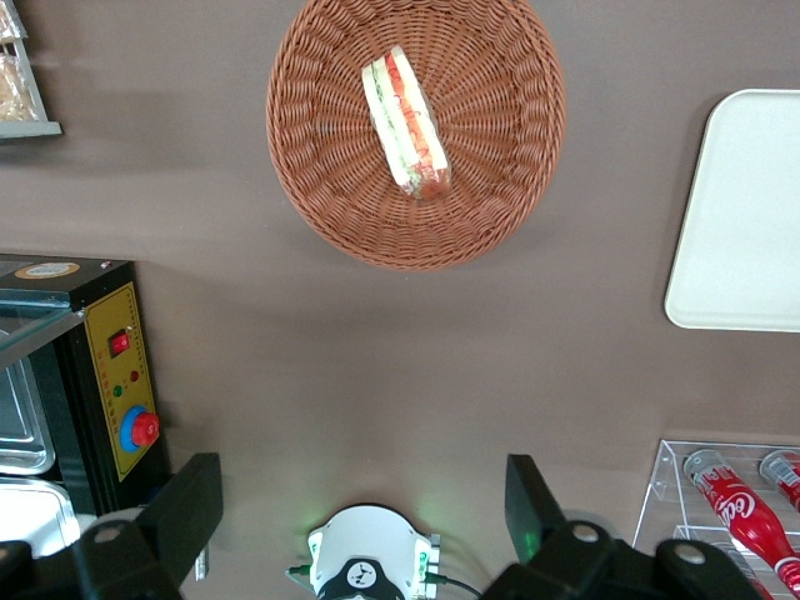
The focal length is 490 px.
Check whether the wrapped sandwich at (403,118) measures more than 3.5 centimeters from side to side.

yes

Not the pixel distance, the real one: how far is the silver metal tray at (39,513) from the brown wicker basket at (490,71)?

About 75.9 centimeters apart.

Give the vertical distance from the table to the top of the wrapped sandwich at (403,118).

Its top is 10.6 centimeters up.

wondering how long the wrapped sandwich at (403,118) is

14.3 centimeters.

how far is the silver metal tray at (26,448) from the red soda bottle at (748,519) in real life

~84.9 centimeters

